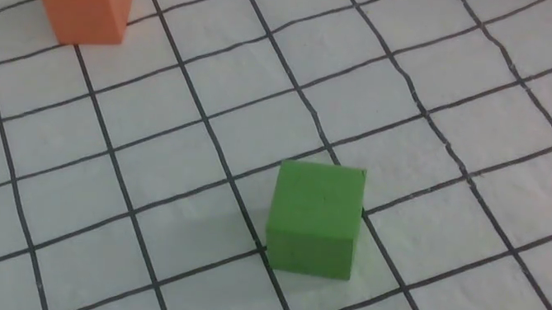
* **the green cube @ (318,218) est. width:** 3.5 cm.
